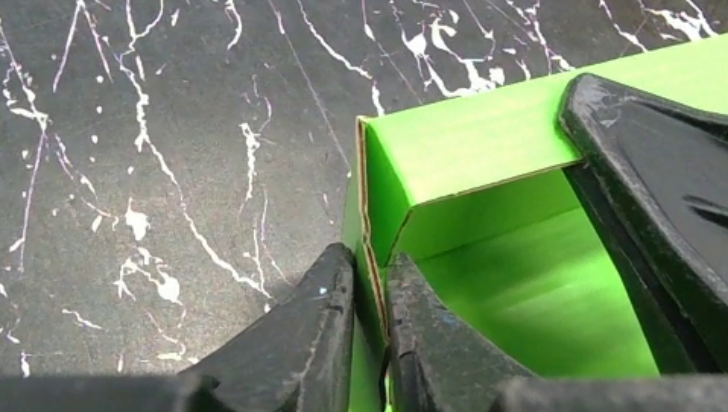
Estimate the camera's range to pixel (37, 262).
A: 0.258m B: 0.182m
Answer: B
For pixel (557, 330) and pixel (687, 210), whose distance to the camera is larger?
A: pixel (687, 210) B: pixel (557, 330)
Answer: B
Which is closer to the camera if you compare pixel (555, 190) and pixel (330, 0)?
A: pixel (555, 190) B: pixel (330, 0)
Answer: A
